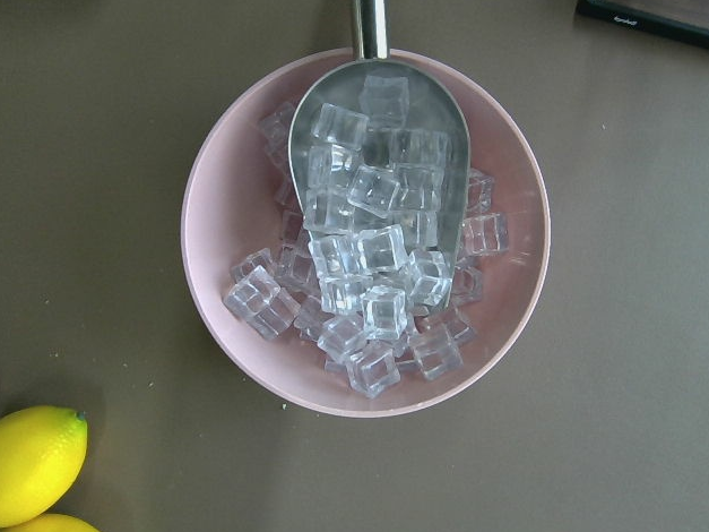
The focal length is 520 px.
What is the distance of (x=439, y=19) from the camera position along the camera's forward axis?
1.235ft

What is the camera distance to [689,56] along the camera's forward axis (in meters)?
0.37

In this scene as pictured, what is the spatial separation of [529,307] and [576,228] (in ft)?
0.41

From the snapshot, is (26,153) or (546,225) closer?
(546,225)

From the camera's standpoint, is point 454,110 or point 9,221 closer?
point 454,110

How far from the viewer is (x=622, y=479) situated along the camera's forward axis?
1.239 ft

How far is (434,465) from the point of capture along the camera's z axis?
1.252 feet

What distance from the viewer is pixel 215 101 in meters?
0.38

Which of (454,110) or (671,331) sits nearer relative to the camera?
(454,110)

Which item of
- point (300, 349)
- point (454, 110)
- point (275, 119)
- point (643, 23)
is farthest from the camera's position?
point (643, 23)

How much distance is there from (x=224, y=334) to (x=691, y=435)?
0.34 meters

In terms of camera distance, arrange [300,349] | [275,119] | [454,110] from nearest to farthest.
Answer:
1. [454,110]
2. [275,119]
3. [300,349]

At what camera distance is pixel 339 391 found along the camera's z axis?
1.016 feet

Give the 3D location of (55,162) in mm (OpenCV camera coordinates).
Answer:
(-221, -77, 386)

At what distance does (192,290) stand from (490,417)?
0.23m

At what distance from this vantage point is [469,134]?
309 millimetres

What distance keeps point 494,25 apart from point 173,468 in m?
0.40

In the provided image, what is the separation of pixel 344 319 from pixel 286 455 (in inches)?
5.57

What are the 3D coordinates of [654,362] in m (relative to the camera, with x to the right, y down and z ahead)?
(0.216, 0.070, 0.376)

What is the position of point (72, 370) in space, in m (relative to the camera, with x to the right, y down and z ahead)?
(-0.208, 0.077, 0.388)

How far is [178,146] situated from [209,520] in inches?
10.85

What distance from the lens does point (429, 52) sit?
1.237 ft

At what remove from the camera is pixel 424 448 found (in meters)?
0.38
